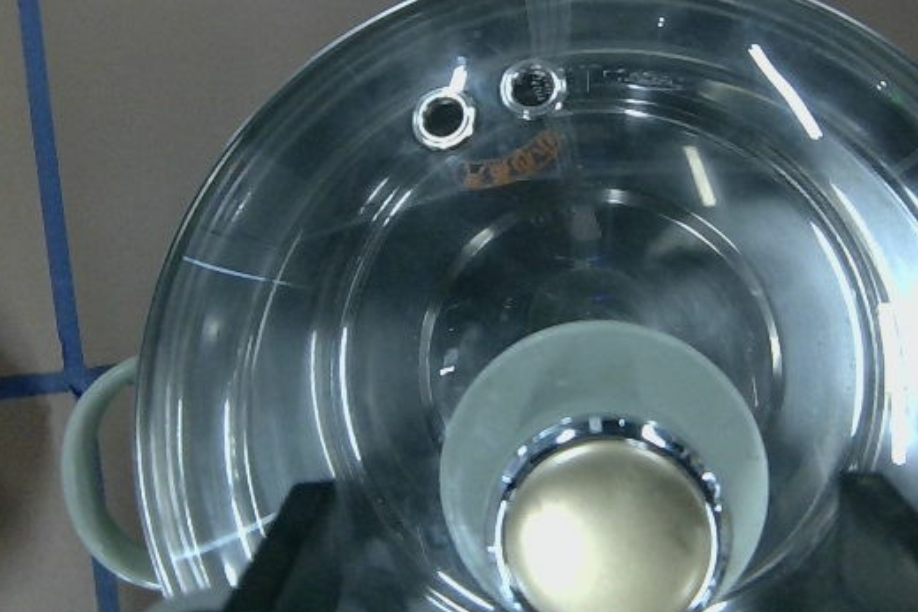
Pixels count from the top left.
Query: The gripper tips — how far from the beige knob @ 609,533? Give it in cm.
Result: 1.5 cm
